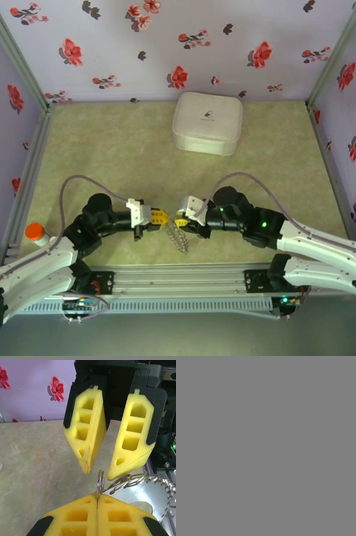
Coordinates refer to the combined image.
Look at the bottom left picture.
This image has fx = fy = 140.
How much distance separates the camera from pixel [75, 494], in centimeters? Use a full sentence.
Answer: The depth of pixel [75, 494] is 33.3 centimeters.
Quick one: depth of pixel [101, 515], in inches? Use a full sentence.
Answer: Pixel [101, 515] lies at roughly 2.5 inches from the camera.
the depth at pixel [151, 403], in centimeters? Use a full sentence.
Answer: Measured from the camera, pixel [151, 403] is 9.8 centimeters away.
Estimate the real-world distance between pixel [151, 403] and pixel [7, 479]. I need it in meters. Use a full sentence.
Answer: In the real scene, pixel [151, 403] and pixel [7, 479] are separated by 0.426 meters, point to point.
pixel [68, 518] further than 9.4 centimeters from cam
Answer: Nope
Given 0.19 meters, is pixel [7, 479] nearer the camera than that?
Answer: Nope
